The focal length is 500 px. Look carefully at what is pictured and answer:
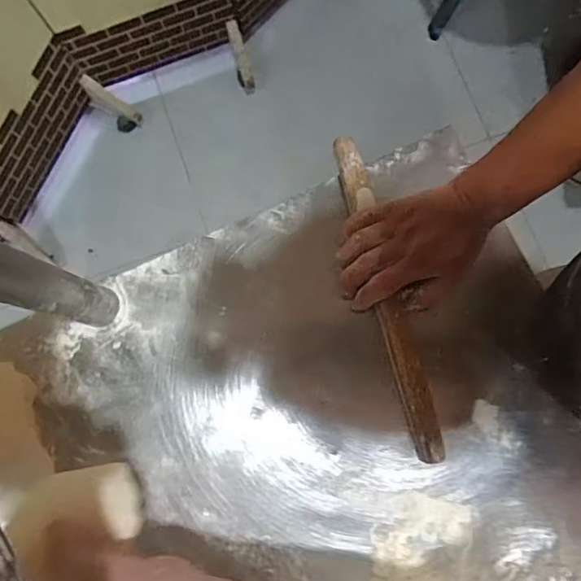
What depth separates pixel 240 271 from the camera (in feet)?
1.607

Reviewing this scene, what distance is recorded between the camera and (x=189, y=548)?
0.446 metres

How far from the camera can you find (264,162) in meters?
1.427

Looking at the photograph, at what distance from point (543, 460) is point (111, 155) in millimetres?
1157

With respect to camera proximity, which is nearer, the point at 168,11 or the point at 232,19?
the point at 168,11

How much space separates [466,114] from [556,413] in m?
1.159

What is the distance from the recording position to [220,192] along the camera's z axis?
1.387 m

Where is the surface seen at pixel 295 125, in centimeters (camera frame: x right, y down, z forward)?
(1.5, -48.0, 145.4)

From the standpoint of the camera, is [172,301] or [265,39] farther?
[265,39]

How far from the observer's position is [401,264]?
0.438 m

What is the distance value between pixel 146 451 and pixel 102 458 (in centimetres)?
3.9

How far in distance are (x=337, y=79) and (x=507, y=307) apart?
44.40 inches

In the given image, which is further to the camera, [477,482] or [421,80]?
[421,80]

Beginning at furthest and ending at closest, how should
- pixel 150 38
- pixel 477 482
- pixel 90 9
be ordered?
pixel 150 38
pixel 90 9
pixel 477 482

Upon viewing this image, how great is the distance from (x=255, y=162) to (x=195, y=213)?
0.736 feet

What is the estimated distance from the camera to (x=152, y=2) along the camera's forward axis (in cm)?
100.7

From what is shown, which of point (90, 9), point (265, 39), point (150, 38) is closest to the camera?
point (90, 9)

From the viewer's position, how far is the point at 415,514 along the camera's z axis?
0.448 metres

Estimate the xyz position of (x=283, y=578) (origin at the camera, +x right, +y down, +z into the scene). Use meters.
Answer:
(-0.006, 0.255, 0.442)

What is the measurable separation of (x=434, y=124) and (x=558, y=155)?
1155 millimetres

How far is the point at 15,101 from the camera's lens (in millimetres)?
975

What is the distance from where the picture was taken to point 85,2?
3.072ft

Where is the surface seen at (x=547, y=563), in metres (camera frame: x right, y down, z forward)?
(0.223, 0.237, 0.434)
